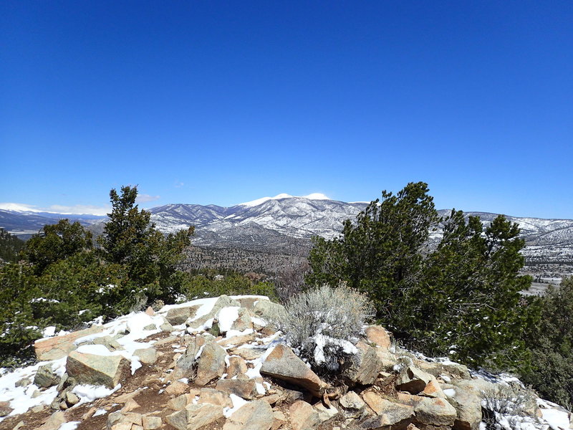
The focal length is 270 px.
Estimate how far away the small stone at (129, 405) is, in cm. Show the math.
Edges: (122, 410), (136, 402)
Physical size ≈ 32.5 cm
Size in the image = √((136 − 122)² + (410 − 402)²) = 16 px
Depth = focal length × physical size / size in the image = 270 × 32.5 / 16 = 548.4 cm
